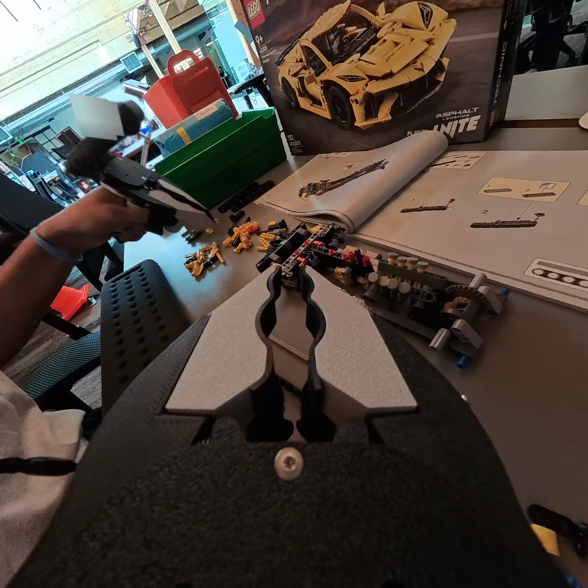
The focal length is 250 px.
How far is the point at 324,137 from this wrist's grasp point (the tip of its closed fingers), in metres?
0.445

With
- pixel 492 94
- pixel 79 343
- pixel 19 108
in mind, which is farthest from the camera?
pixel 19 108

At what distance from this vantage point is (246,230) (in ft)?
1.315

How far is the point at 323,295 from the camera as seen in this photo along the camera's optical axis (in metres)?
0.107

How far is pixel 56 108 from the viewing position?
14.799ft

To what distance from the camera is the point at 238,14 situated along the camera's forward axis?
3953 mm

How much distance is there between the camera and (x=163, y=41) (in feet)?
15.220

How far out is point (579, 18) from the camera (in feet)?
5.490

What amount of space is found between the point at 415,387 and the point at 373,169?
0.340 m

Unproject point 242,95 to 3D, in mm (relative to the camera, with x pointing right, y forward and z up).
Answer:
(-757, 3618, 2918)

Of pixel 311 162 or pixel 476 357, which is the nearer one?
pixel 476 357

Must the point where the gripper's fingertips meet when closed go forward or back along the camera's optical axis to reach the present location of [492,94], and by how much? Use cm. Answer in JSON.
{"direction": "forward", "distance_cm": 13.7}

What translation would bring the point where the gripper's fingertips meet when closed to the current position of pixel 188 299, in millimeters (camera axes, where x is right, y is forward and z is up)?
(-147, 194, -24)

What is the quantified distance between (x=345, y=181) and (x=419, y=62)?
0.522 ft

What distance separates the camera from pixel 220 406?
2.52 inches

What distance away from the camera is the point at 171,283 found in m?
0.398

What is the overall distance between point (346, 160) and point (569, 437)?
450mm

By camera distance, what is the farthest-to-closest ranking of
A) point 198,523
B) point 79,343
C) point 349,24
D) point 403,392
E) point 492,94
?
1. point 79,343
2. point 349,24
3. point 492,94
4. point 403,392
5. point 198,523

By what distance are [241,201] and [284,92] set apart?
8.65 inches

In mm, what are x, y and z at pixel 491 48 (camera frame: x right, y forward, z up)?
(211, 264, 262)

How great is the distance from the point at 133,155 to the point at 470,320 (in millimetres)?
3104

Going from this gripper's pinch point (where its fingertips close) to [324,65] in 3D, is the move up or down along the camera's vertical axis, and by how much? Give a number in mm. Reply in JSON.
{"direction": "up", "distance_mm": 345}

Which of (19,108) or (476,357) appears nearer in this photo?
(476,357)

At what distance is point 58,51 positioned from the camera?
411.7cm

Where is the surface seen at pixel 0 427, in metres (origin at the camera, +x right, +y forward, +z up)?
(-0.292, 0.245, -0.133)

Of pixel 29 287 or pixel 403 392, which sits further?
pixel 29 287

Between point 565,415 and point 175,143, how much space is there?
1369 millimetres
